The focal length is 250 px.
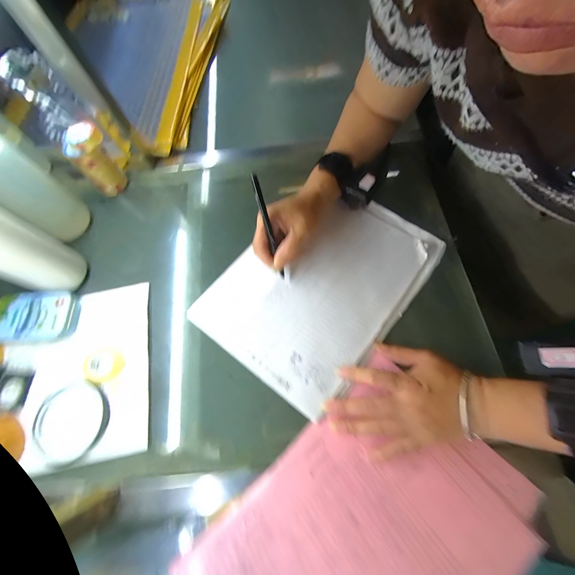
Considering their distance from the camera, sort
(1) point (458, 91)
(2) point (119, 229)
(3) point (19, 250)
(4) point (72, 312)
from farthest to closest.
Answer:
1. (2) point (119, 229)
2. (4) point (72, 312)
3. (3) point (19, 250)
4. (1) point (458, 91)

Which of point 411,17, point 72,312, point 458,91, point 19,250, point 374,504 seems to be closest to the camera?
point 411,17

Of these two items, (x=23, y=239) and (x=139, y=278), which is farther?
(x=139, y=278)

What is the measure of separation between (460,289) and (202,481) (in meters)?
0.525

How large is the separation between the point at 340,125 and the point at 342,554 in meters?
0.525

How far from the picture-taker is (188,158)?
1.551 ft

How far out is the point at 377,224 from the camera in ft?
1.249

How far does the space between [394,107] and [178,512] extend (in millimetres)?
586

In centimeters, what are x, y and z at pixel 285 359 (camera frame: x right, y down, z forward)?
(-0.2, 9.0, 31.7)

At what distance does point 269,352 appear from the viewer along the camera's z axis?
32.1 centimetres

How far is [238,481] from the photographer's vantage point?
10.92 inches

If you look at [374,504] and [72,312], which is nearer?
[374,504]

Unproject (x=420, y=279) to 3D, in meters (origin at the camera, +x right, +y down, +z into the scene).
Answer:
(0.184, -0.011, 0.347)

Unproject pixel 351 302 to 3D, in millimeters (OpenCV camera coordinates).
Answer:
(86, 20, 338)

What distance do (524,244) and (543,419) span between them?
279mm

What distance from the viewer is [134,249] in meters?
0.490

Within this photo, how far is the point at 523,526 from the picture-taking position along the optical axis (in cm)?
24.8

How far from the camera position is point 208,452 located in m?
0.298

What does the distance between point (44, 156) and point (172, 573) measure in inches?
24.62

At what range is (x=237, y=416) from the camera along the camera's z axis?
0.317m

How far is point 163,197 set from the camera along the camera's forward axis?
476mm

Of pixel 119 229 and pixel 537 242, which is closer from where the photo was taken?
pixel 537 242

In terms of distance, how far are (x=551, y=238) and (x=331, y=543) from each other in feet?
1.544
